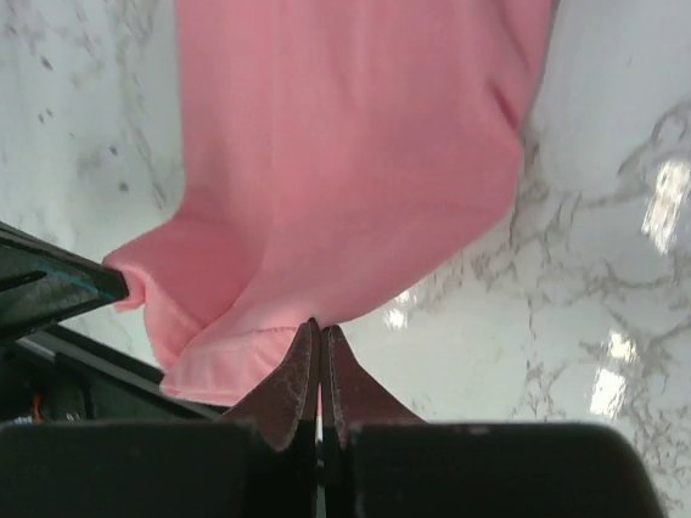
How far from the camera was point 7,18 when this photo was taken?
33.5 cm

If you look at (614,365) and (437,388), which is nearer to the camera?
(614,365)

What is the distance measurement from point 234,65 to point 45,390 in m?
0.37

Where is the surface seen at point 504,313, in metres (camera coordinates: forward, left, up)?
(0.229, -0.076, -0.026)

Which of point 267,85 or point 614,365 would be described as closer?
point 614,365

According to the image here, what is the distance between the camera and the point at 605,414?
22.0cm

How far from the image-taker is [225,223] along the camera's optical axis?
0.916ft

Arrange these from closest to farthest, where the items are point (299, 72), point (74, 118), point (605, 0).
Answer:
point (605, 0) → point (299, 72) → point (74, 118)

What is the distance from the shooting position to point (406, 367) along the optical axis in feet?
0.86

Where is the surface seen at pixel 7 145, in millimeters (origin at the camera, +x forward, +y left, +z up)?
(376, 275, 93)

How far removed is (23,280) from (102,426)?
217 millimetres

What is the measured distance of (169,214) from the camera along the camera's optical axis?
31.2 centimetres

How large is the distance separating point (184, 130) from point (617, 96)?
0.23 metres

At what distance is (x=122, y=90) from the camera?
0.30 metres

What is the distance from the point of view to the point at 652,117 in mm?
183

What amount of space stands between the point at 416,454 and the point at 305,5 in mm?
233

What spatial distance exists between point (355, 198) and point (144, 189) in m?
0.16

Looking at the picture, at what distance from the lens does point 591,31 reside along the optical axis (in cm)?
18.4

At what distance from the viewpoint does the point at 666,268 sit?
0.19m

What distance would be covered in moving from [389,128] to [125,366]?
0.30 metres

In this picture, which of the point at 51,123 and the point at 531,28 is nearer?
the point at 531,28

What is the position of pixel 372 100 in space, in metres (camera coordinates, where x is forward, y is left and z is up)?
(0.222, -0.012, 0.073)

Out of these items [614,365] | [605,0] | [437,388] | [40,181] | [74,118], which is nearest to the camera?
[605,0]
